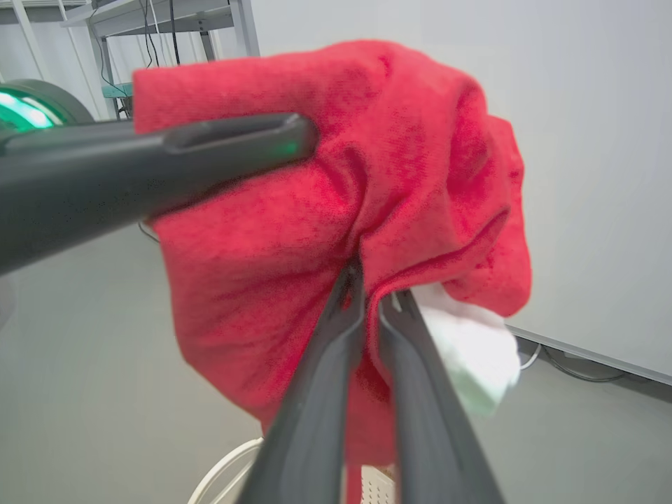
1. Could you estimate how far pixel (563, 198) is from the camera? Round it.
19in
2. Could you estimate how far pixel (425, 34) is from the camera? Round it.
19in
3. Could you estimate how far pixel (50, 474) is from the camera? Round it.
24in
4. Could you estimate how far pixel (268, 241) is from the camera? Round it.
3in
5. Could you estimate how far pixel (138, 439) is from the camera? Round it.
25in
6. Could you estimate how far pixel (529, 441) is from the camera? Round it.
21in
